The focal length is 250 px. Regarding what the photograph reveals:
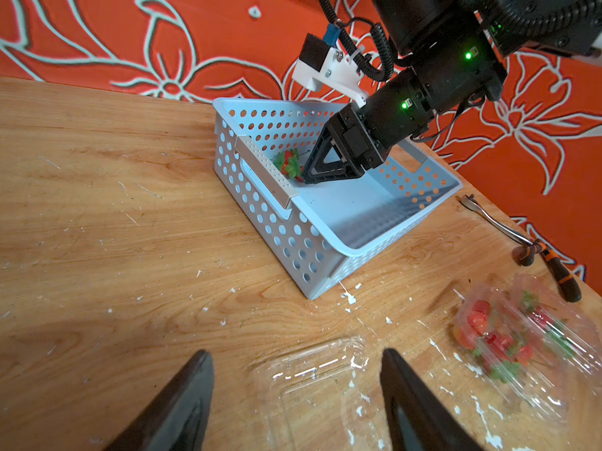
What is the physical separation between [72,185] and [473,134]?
33.02 inches

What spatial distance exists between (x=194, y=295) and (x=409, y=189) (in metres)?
0.352

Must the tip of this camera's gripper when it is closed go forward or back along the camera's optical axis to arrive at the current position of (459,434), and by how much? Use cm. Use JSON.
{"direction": "back", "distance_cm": 3.8}

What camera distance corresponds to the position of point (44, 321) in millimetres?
160

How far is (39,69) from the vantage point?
31.4 centimetres

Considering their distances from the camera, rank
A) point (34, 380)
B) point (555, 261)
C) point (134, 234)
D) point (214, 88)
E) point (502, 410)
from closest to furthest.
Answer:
point (34, 380)
point (134, 234)
point (502, 410)
point (214, 88)
point (555, 261)

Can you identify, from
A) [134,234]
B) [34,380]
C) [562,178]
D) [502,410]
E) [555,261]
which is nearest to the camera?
[34,380]

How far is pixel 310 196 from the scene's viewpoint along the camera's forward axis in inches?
13.70

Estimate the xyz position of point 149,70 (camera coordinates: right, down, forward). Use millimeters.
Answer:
(-230, -220, 373)

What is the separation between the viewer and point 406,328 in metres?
0.266

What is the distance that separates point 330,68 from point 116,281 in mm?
273

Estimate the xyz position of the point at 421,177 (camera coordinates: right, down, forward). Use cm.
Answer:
(18.7, -7.1, 39.5)

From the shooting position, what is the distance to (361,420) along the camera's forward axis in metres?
0.193

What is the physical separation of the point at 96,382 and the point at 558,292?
2.036ft

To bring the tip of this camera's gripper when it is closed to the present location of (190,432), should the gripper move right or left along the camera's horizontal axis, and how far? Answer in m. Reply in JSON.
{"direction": "left", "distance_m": 0.031}

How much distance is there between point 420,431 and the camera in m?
0.064

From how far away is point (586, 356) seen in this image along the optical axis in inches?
11.45

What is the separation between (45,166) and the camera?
0.230 m

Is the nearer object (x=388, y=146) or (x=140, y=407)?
(x=140, y=407)

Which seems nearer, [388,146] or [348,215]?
[388,146]

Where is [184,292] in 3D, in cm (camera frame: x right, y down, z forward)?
(-9.4, 5.1, 20.4)

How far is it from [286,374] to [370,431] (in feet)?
0.236

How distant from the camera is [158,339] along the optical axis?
0.581ft

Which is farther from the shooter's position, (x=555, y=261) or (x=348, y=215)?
(x=555, y=261)

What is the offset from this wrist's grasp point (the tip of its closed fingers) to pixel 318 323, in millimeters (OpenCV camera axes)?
(17, 35, 135)

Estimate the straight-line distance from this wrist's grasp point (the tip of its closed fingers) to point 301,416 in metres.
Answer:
0.114

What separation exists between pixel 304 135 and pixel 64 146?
11.14 inches
